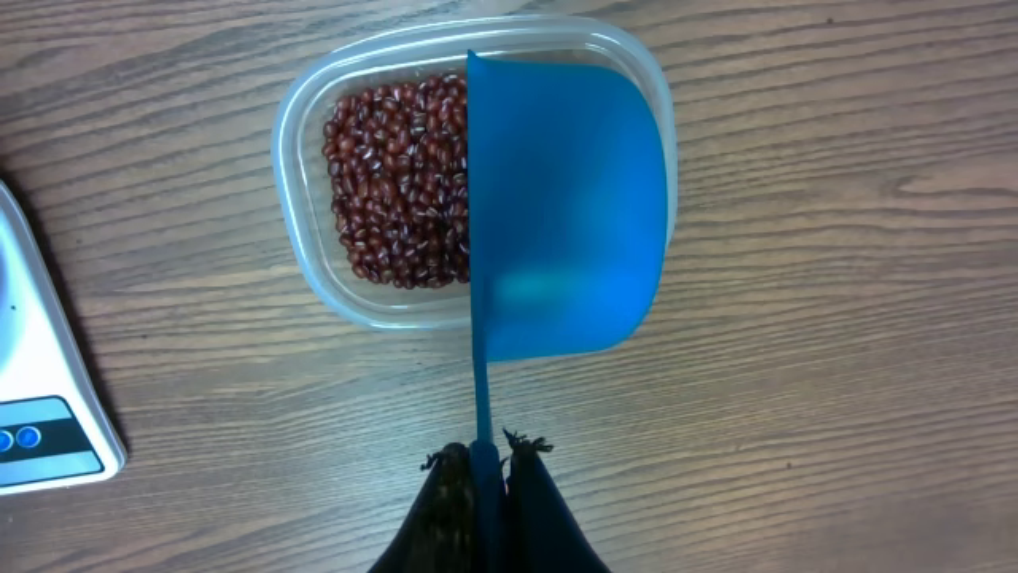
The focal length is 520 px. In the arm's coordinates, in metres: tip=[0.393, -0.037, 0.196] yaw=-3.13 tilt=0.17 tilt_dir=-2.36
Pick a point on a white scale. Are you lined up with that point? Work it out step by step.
White scale: pixel (61, 448)
Where the gripper would land: (466, 257)
Error right in the image ≈ -0.224 m
Error up in the image ≈ -0.113 m
Image right, in the arm's axes = (cos(yaw), sin(yaw)) = (cos(-3.13), sin(-3.13)) = (-1.000, -0.012)
Image up, in the arm's axes = (-sin(yaw), cos(yaw)) = (0.012, -1.000)
Move = error right × image right + error up × image up = -0.224 × (-1.000, -0.012) + (-0.113) × (0.012, -1.000) = (0.223, 0.116) m
Goal = tip + move = (0.393, -0.037) + (0.223, 0.116) = (0.616, 0.079) m
Distance to move = √(0.223² + 0.116²) = 0.251 m
Lined up (within 0.02 m)? 0.251 ≥ 0.02, so no
